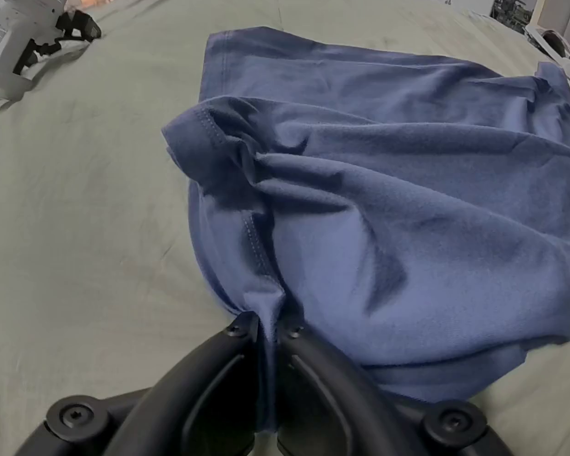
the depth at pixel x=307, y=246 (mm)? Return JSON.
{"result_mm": 117}

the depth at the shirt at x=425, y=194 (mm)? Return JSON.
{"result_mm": 117}

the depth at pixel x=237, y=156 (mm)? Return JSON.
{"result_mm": 124}

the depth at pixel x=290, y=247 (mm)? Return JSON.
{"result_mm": 118}

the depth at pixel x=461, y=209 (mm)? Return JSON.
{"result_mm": 113}

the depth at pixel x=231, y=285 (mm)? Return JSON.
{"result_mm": 108}

